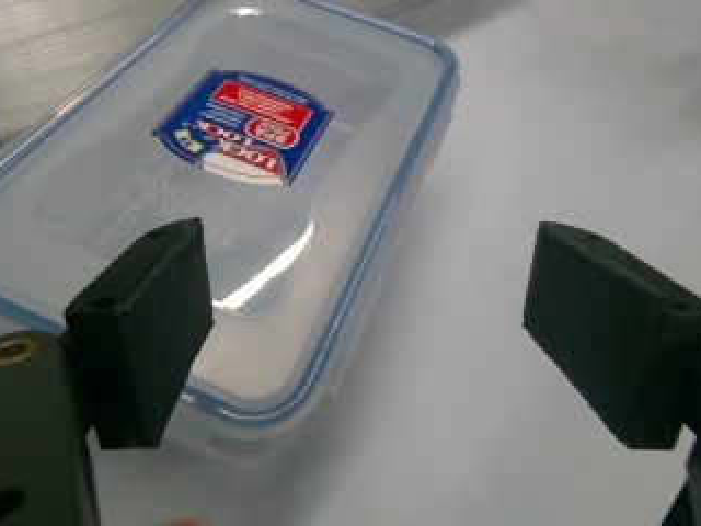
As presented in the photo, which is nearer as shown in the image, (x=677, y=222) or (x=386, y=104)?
(x=386, y=104)

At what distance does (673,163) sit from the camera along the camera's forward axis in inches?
12.51

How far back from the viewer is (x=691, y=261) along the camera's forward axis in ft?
0.883

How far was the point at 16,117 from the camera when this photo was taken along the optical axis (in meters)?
0.226

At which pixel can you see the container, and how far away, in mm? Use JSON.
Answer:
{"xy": [202, 187], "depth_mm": 159}

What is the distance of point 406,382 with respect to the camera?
20.0cm

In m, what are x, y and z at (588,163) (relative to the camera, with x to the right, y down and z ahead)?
(0.149, -0.063, 0.302)

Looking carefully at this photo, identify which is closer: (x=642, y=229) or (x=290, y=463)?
(x=290, y=463)

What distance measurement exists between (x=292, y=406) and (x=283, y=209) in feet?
0.216

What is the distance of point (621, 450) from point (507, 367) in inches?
2.18

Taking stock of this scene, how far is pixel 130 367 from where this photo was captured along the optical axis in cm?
7.2

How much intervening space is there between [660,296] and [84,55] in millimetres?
295

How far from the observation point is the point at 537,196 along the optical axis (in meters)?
0.277

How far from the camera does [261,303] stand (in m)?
0.144

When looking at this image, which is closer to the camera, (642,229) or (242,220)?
(242,220)

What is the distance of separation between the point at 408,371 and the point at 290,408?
8.4 cm

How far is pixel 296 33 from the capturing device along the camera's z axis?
0.670 feet

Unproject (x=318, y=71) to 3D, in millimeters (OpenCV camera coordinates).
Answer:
(-13, -79, 195)
